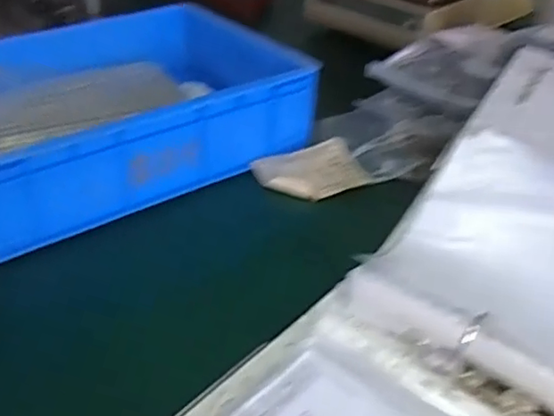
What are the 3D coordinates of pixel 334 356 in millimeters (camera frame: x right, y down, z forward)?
(43, 113, 457)

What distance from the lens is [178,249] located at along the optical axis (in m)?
0.697

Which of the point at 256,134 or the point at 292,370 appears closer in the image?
the point at 292,370

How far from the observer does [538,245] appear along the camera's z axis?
1.767ft

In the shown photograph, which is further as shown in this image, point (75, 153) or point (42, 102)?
point (42, 102)

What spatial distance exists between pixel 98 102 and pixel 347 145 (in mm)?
318

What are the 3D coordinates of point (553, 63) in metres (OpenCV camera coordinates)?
(0.288, -0.151, 0.636)

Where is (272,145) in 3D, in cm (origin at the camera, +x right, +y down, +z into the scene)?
(-0.6, -7.3, 69.6)

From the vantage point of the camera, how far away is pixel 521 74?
62.7cm

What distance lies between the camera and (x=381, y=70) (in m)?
0.762

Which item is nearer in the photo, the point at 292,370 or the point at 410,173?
the point at 292,370

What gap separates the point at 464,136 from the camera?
0.594m

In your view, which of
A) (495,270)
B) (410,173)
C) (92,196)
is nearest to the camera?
(495,270)

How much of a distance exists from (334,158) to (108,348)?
33.4 cm

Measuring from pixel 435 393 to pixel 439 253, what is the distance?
0.151m

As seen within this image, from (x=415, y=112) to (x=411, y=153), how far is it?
8.8 centimetres

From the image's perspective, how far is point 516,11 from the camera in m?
0.936

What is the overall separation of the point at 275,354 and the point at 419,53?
1.479ft

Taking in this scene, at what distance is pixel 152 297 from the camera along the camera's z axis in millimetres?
691

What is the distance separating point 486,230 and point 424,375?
0.553 ft

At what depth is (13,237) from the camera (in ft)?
1.815

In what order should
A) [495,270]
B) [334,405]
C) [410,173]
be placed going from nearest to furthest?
[334,405] → [495,270] → [410,173]

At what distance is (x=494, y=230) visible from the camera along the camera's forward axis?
0.551 metres
